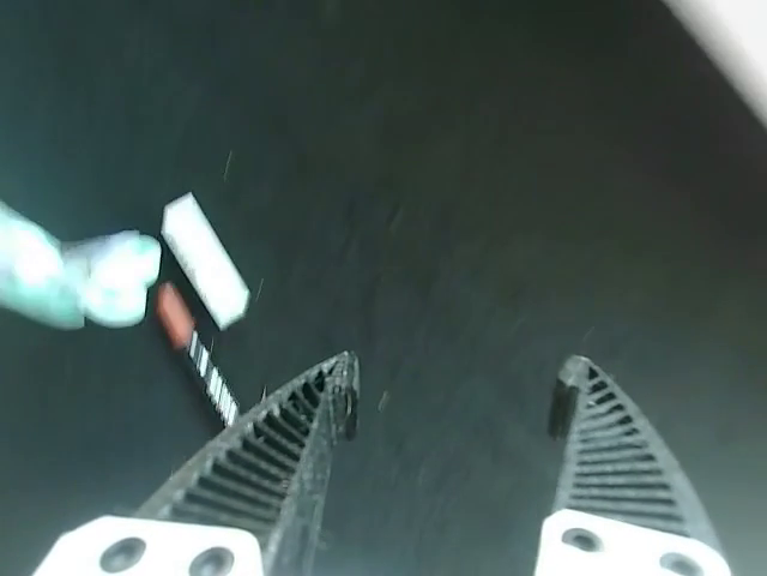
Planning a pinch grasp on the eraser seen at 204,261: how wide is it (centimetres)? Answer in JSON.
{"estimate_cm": 2.5}
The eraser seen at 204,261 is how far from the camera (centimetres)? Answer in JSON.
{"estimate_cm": 30.8}
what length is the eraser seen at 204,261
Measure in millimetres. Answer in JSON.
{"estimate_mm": 76}
